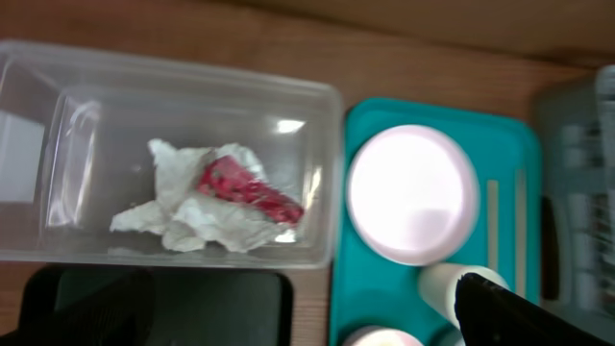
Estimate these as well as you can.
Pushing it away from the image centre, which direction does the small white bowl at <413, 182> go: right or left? right
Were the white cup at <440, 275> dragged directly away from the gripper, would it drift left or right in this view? right
